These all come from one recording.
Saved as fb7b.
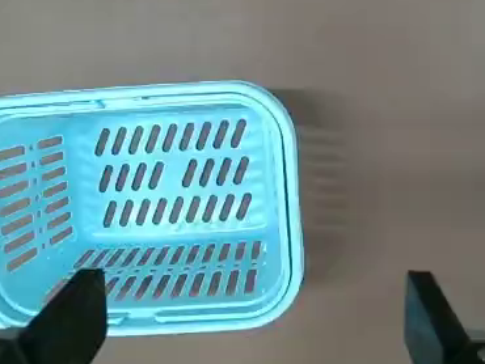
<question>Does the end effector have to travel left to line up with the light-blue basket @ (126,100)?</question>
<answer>Yes.</answer>
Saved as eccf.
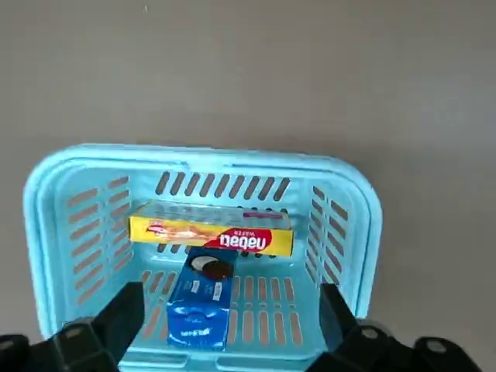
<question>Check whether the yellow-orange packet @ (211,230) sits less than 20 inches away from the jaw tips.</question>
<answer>Yes.</answer>
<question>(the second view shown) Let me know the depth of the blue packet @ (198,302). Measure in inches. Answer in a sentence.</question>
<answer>The depth at the blue packet @ (198,302) is 11.7 inches.</answer>
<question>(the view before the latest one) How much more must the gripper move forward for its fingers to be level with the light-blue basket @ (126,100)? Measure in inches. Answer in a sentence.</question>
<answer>The forward distance from the fingertips along the approach axis to the light-blue basket @ (126,100) is 12.5 inches.</answer>
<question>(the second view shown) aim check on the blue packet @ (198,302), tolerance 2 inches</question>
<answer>No.</answer>
